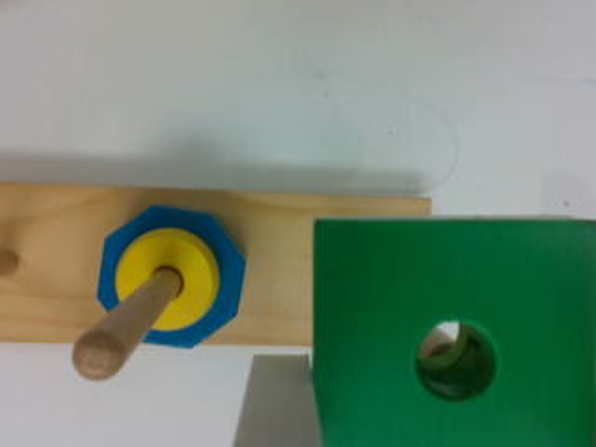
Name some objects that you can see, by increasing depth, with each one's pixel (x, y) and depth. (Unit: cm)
- yellow round block: [179, 250]; 26.4 cm
- blue octagonal block: [231, 263]; 28.6 cm
- wooden peg board: [58, 233]; 30.9 cm

